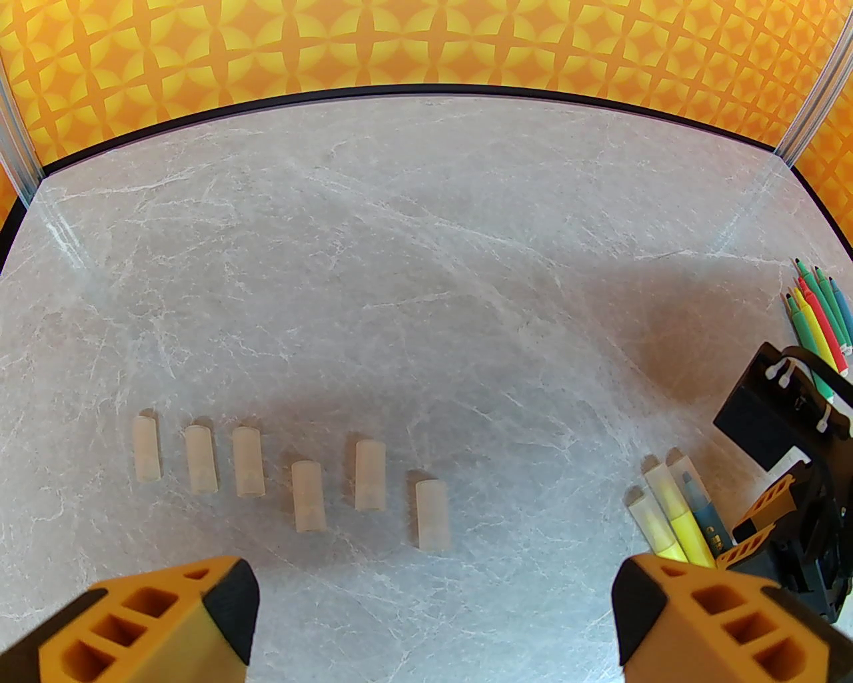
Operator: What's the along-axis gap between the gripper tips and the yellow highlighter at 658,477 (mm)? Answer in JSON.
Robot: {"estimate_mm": 113}
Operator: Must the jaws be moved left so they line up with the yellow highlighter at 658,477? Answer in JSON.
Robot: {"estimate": false}
